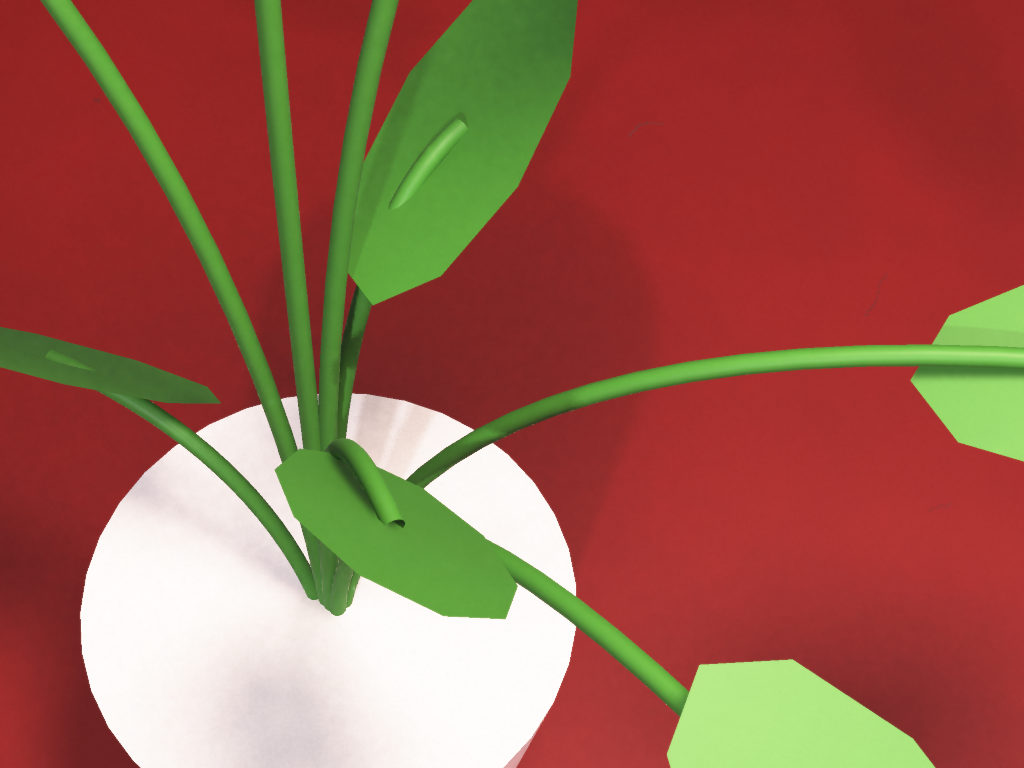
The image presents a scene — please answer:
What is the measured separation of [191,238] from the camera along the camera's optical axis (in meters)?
0.33

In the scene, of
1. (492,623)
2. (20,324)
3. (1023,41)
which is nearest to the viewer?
(492,623)

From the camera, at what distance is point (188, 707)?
1.407ft

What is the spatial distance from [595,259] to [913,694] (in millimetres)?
181

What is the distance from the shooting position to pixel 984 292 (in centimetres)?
63.0

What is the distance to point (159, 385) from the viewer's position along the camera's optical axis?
40.8cm

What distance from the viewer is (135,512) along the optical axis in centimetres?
45.6

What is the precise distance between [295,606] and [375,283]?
12.3 cm

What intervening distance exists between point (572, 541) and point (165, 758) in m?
0.18

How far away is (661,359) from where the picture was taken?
2.008 ft

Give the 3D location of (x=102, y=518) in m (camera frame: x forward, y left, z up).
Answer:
(0.575, 0.125, -0.041)

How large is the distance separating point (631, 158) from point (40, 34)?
220 mm

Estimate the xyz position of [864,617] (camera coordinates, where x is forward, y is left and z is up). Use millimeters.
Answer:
(563, -105, -70)

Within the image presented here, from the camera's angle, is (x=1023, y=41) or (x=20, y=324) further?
(x=1023, y=41)

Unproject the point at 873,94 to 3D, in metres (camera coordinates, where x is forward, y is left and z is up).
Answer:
(0.678, -0.130, 0.104)

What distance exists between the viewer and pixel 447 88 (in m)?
0.36

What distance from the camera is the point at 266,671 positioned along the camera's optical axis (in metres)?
0.43

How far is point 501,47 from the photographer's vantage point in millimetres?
363

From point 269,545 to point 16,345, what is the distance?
7.9cm

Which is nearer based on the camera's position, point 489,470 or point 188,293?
point 489,470

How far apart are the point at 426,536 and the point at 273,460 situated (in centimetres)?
15.3

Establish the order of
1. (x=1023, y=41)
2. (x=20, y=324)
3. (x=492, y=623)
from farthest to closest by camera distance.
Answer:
(x=1023, y=41) → (x=20, y=324) → (x=492, y=623)

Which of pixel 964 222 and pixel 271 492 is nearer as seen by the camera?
pixel 271 492
